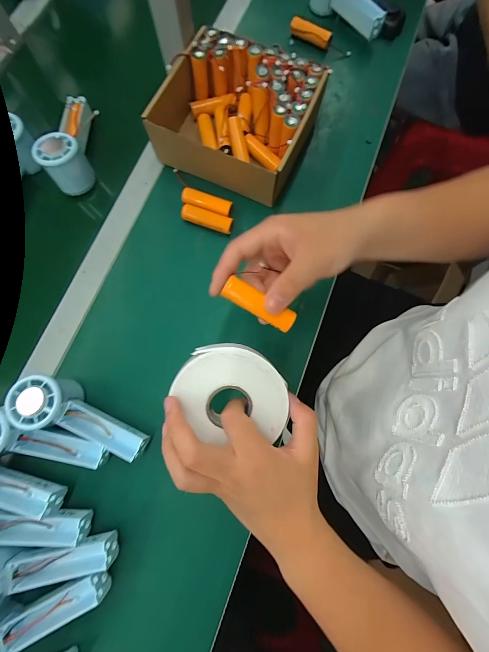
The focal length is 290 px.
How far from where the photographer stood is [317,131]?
18.12 inches

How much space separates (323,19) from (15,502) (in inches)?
33.65

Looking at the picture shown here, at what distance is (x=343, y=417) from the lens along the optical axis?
1.341ft

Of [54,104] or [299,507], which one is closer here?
[299,507]

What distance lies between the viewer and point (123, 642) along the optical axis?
31.6 cm

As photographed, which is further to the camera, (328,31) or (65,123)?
(328,31)

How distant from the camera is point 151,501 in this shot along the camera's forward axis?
0.354m

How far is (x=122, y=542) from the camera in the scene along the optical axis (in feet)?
1.074

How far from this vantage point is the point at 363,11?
0.478 m

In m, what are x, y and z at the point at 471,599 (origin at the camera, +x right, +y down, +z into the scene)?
(0.150, 0.181, 0.190)

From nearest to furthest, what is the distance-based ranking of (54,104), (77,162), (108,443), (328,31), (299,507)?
(299,507)
(108,443)
(77,162)
(328,31)
(54,104)

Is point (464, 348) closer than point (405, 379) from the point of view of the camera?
Yes

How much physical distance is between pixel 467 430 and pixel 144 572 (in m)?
0.370

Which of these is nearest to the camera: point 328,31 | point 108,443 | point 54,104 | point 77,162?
point 108,443

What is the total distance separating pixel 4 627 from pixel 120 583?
0.345ft

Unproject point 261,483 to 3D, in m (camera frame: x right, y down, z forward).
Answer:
(0.014, 0.131, 0.241)

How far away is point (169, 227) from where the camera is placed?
1.354ft

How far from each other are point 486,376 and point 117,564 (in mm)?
418

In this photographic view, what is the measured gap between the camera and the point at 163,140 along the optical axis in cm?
38.6

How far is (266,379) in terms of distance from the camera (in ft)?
0.877

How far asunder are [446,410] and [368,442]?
113mm

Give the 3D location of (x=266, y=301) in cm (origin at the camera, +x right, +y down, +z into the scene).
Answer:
(2.0, -2.1, 25.2)

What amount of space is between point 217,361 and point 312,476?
0.135m
